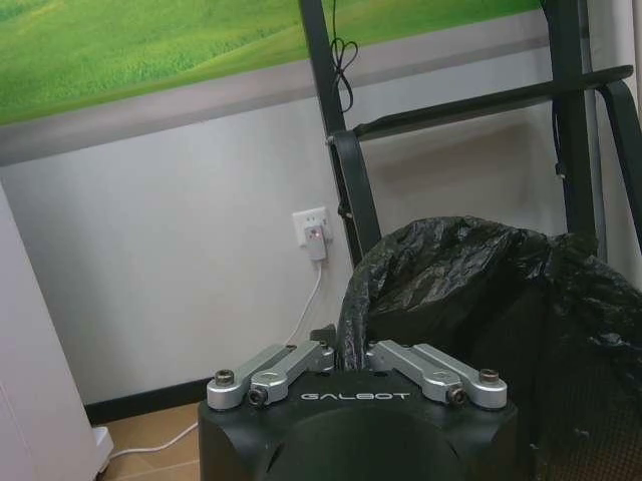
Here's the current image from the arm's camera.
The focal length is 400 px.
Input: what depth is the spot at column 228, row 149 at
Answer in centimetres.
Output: Depth: 93.9 centimetres.
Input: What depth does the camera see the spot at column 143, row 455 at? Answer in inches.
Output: Looks like 34.8 inches.
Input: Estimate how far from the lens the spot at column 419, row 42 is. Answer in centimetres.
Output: Its depth is about 91.9 centimetres.
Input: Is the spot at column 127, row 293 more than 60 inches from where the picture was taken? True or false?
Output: false
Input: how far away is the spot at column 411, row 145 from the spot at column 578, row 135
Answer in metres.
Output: Straight line: 0.360 metres.
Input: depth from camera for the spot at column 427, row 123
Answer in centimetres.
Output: I'd say 73.3 centimetres.
